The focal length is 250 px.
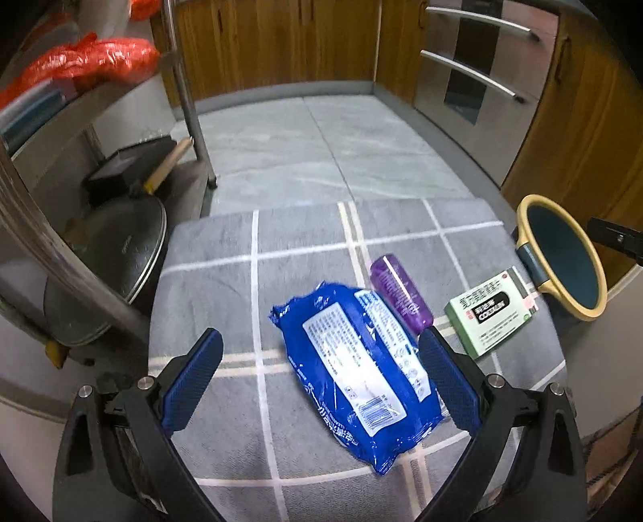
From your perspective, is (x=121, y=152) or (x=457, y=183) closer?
(x=121, y=152)

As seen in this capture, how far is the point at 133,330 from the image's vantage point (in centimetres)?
23.4

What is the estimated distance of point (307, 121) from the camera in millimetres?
998

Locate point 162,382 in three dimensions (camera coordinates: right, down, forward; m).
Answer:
(-0.053, 0.041, 0.065)

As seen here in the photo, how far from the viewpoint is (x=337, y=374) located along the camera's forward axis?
7.38 inches

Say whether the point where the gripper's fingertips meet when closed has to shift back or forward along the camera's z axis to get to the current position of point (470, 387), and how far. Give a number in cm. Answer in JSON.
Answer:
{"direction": "back", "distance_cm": 6.8}

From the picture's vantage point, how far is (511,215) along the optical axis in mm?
554

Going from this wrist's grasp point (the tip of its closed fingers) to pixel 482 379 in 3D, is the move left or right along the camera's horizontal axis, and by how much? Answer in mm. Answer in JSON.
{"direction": "right", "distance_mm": 57}

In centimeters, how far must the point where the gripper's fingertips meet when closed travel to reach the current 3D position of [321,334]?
6.4

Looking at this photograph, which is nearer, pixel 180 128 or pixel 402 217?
pixel 402 217

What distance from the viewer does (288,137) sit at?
90.6 cm

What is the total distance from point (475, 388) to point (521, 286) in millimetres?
272

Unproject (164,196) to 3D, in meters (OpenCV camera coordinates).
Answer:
(-0.403, -0.174, 0.539)

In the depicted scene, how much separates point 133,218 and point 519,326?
0.59 metres

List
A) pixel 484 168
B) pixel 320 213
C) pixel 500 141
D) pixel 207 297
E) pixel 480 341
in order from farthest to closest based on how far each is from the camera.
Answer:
pixel 484 168
pixel 500 141
pixel 320 213
pixel 207 297
pixel 480 341

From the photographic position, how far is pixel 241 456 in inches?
6.40

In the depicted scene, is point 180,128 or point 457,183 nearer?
point 457,183

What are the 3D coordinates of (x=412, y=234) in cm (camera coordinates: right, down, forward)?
(12.3, -3.8, 30.8)

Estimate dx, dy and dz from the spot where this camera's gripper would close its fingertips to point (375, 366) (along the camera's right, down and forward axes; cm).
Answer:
(4.7, 4.9, 5.5)

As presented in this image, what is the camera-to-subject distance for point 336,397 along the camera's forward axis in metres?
0.18

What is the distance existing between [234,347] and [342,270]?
143 mm

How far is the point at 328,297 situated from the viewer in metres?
0.20

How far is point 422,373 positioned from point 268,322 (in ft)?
0.51

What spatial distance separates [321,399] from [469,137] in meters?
0.88

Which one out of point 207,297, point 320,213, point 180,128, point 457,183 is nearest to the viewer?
point 207,297

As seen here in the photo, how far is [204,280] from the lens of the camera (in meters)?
0.27

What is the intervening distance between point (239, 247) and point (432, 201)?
28.6 centimetres
